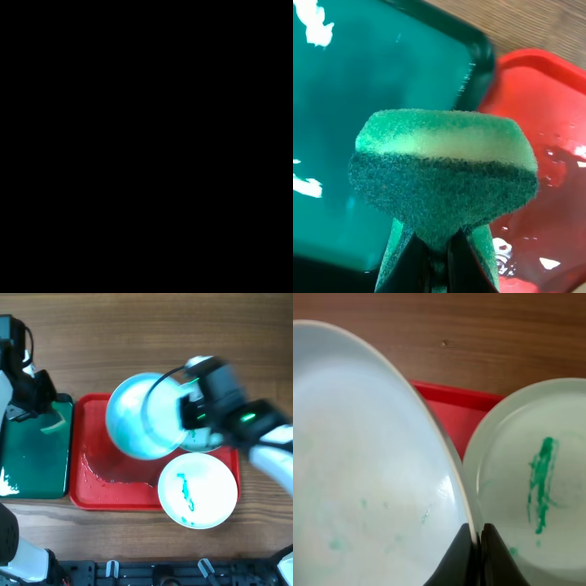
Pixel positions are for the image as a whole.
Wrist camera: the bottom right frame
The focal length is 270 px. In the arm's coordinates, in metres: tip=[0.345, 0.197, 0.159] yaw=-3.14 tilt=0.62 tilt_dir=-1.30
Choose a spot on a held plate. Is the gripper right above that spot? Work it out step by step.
Held plate: at (342, 480)
Where the gripper would land: (509, 502)
Gap right in the picture ~ -0.077 m
Gap up in the picture ~ 0.019 m
Picture right, in the arm's axes = (cos(yaw), sin(yaw)) = (cos(-3.14), sin(-3.14)) = (-1.000, -0.002)
Picture up, in the arm's axes = (-sin(yaw), cos(yaw)) = (0.002, -1.000)
Move = gap right * picture right + gap up * picture up = -0.077 * (-1.000, -0.002) + 0.019 * (0.002, -1.000) = (0.077, -0.019) m
Goal = tip + move = (0.345, 0.197) + (0.077, -0.019) = (0.422, 0.178) m
Distance to move = sqrt(0.077**2 + (-0.019)**2) = 0.079 m
Lined up (within 0.02 m)? 0.079 >= 0.02, so no
